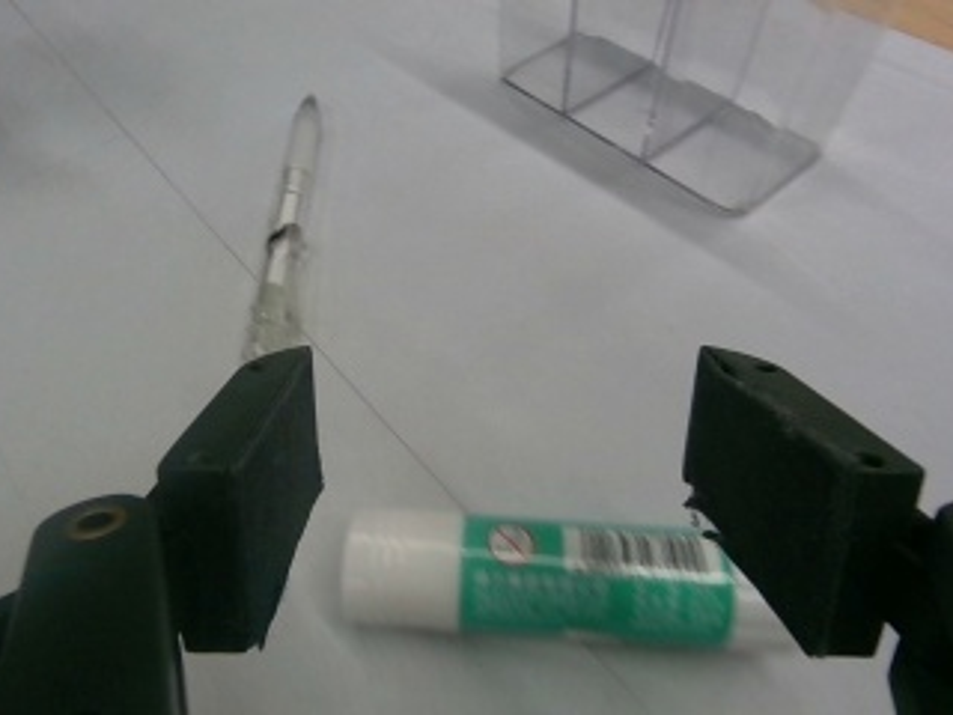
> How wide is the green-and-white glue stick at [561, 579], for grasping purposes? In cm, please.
Best guess: 2.3 centimetres.
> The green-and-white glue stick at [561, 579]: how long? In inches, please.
3.3 inches or so.
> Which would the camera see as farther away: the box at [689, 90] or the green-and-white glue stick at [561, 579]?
The box lies farther out.
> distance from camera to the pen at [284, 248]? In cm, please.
I'd estimate 22.3 centimetres.
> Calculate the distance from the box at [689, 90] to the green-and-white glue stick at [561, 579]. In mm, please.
About 162 millimetres apart.
